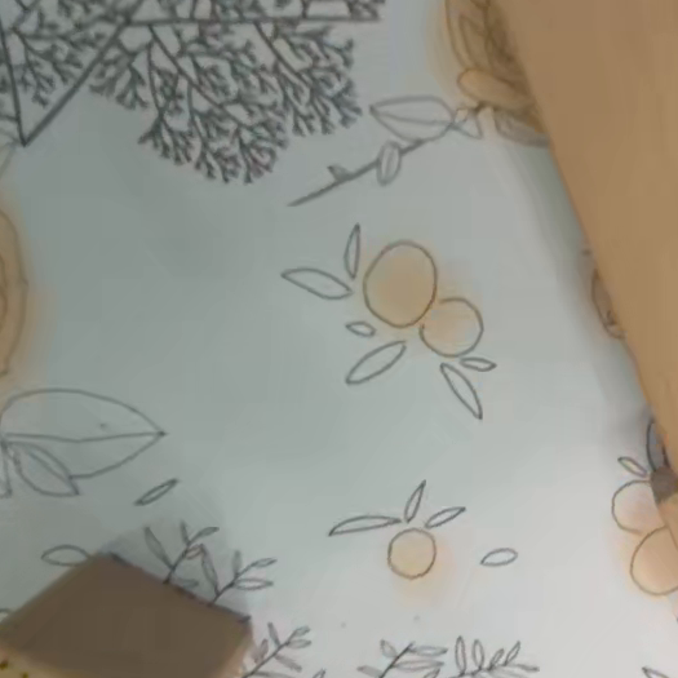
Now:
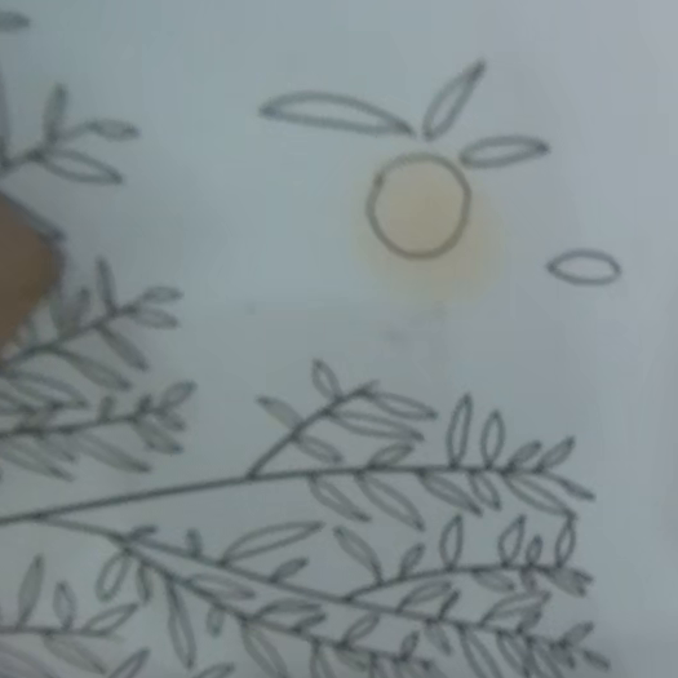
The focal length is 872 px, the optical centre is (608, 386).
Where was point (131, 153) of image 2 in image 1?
[273, 570]
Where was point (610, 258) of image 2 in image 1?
[510, 549]
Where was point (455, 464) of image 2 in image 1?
[463, 672]
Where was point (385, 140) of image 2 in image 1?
[388, 528]
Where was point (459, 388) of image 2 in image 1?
[454, 634]
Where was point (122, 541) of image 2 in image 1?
out of view
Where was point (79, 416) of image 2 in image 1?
out of view
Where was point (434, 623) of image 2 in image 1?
out of view
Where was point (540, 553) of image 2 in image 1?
out of view
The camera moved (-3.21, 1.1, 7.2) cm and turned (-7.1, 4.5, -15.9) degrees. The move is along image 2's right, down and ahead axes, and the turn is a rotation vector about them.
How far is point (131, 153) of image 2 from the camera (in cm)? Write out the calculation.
In image 1: (273, 570)
Lens distortion: small, but non-square pixels can throw off triangulation
Depth by eye ≈ 7.0 cm
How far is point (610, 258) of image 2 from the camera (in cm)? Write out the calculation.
In image 1: (510, 549)
Lens distortion: small, but non-square pixels can throw off triangulation
Depth by eye ≈ 7.5 cm
